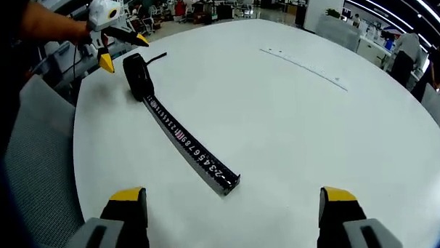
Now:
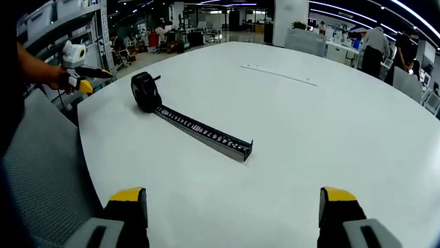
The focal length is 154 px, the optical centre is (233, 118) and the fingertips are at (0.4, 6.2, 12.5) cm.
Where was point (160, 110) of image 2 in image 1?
[150, 100]
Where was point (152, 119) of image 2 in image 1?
[140, 110]
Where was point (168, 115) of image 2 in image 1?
[156, 108]
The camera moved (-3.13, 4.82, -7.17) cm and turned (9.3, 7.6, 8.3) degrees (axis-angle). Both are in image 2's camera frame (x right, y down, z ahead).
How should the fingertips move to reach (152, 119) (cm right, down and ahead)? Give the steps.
Match in image 1: (140, 110)
Lens distortion: too large to triangulate
Depth ≈ 29.9 cm
Right of the camera ≈ -17.6 cm
Down from the camera ≈ 0.3 cm
From the fingertips = (right, down, depth) - fingertips = (-17.6, 0.3, 29.9) - (0.4, 6.2, 12.5) = (-18.0, -5.9, 17.4) cm
Would the fingertips close on that exact spot? no
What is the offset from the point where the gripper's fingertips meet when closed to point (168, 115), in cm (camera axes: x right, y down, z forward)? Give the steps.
Match in image 1: (156, 108)
Lens distortion: too large to triangulate
Depth ≈ 29.6 cm
Right of the camera ≈ -13.4 cm
Down from the camera ≈ -0.6 cm
From the fingertips = (right, down, depth) - fingertips = (-13.4, -0.6, 29.6) - (0.4, 6.2, 12.5) = (-13.8, -6.8, 17.1) cm
Would the fingertips close on that exact spot? no
